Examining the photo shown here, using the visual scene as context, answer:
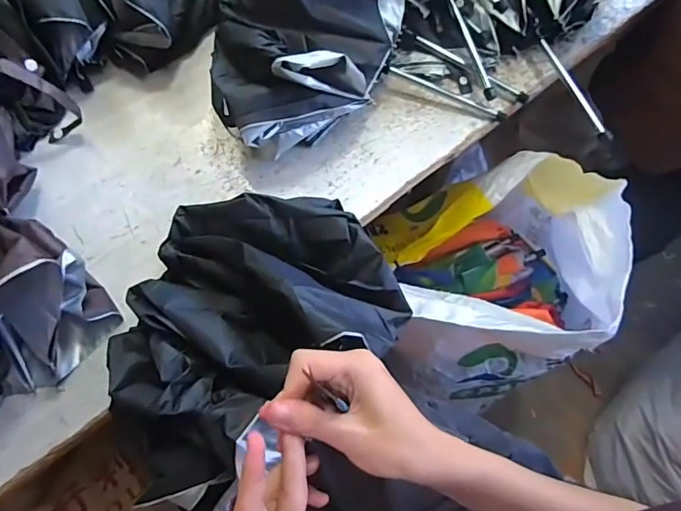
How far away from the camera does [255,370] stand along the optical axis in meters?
0.40

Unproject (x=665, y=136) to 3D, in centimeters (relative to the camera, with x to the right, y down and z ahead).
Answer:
(56.5, -20.6, 83.4)

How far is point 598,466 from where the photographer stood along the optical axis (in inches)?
44.29

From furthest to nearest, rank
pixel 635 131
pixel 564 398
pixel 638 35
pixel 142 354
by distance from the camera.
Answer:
pixel 564 398 → pixel 635 131 → pixel 638 35 → pixel 142 354

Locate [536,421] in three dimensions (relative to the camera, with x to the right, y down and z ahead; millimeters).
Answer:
(490, 416, 1201)

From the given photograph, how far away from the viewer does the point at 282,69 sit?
0.47 metres

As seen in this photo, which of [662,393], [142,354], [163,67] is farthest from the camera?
[662,393]

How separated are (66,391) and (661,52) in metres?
0.97

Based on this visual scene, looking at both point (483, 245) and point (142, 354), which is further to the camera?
point (483, 245)

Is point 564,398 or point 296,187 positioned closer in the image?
point 296,187

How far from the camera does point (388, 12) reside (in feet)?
1.88

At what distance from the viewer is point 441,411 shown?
0.53 metres

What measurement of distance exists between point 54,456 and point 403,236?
1.783 feet

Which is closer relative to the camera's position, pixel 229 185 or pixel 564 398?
pixel 229 185

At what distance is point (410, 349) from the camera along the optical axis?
72.8 cm

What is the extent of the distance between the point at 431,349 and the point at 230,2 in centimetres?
52.3

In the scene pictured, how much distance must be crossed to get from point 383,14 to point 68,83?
0.40 meters

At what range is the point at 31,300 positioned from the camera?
0.43 meters

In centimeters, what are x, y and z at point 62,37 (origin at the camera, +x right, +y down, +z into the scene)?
(-32.8, -25.7, 56.6)

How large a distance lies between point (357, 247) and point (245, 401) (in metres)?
0.17

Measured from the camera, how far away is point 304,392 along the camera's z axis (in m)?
0.30

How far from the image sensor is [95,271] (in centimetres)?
52.1

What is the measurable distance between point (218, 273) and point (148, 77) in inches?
13.28
